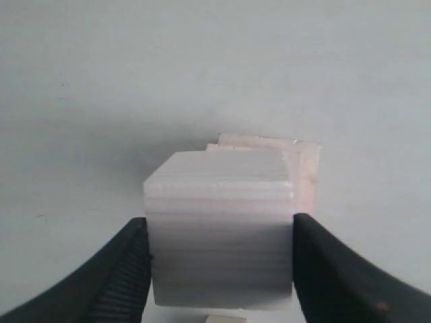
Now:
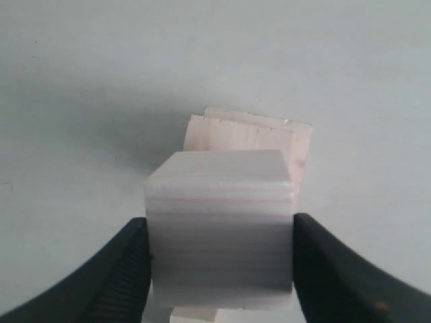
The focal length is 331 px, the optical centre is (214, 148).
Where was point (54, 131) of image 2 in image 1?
[83, 165]
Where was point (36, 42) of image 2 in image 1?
[63, 86]
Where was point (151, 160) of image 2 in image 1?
hidden
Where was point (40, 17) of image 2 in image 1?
[66, 63]
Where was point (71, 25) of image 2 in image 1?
[94, 69]
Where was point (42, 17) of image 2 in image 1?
[68, 63]
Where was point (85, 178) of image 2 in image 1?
[113, 207]
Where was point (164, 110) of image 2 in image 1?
[182, 138]
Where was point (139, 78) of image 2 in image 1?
[157, 111]
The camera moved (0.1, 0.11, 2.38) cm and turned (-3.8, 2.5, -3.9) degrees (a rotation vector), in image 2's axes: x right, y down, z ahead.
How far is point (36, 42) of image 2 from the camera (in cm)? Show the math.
Same point in image 1: (63, 86)
Lens distortion: small
With the camera's turn undone = (63, 86) rotated by (3.8, -2.5, 3.9) degrees = (48, 50)
Disparity in x = 48 - 36 = 12 px
Pixels from centre = 48 - 214 = -166 px
Depth = (focal length * move right - pixels from centre * move ahead) / disparity = (331 * 0.1 - (-166) * 2.38) / 12 = (33.1 - (-395.08)) / 12 = 428.18 / 12 = 35.7 cm
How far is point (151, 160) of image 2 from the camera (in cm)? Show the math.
Same point in image 1: hidden, so can't triangulate
Depth ~ 33.4 cm
